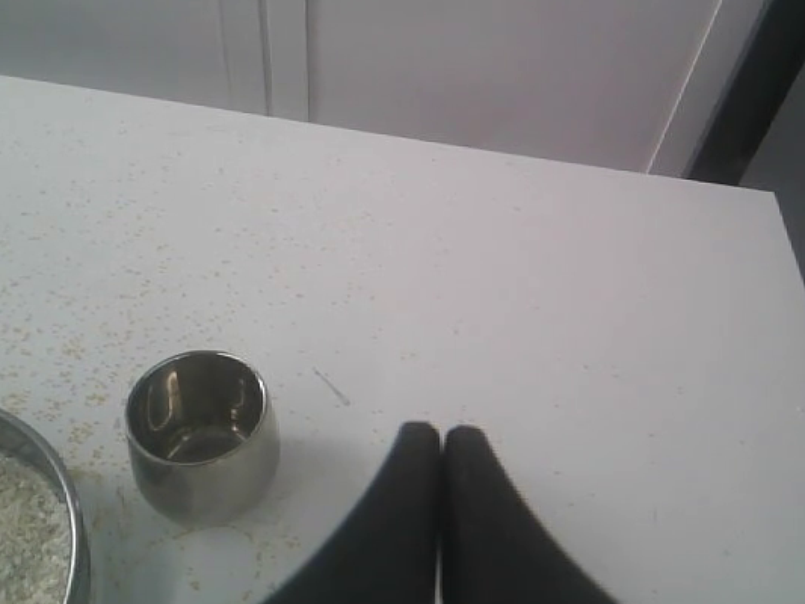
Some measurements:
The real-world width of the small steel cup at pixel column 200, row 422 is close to 7.0 cm.
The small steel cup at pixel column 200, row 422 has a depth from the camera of 41.7 cm.
